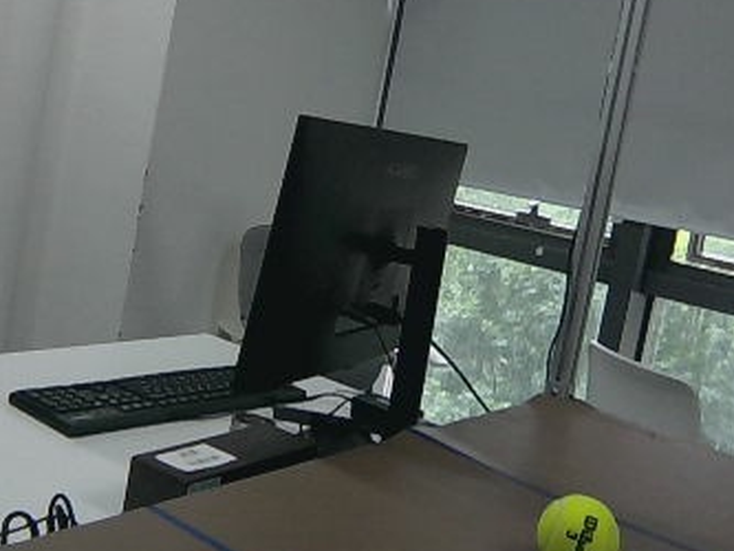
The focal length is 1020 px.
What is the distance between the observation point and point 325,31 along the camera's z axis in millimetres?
2888

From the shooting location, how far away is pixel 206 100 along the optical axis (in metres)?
2.559

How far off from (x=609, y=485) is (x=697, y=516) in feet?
0.313

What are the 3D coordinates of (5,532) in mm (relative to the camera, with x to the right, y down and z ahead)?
(-295, 209, 842)

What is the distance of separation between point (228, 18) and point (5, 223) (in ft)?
2.560

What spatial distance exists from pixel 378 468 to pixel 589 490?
0.242m

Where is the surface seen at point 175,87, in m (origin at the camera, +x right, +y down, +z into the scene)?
(-0.469, -0.461, 2.462)

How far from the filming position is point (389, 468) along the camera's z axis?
1.076 m

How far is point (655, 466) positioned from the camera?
1266 millimetres

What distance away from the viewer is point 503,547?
936 mm

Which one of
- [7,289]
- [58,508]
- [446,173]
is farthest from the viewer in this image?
[7,289]

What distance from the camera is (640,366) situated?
2261mm

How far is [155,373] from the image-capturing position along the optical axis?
5.202 feet

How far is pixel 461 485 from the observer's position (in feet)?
3.502

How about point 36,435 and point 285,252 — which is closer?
point 285,252

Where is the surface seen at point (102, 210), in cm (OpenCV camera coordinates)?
(-65.8, -16.2, 252.2)

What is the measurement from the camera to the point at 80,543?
789 mm

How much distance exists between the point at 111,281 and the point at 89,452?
133.8 cm

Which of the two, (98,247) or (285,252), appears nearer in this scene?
(285,252)

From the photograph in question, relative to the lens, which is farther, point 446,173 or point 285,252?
point 446,173

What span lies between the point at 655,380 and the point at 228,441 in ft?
4.292

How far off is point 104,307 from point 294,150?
5.171 ft

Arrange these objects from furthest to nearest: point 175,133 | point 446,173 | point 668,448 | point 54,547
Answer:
point 175,133 → point 446,173 → point 668,448 → point 54,547
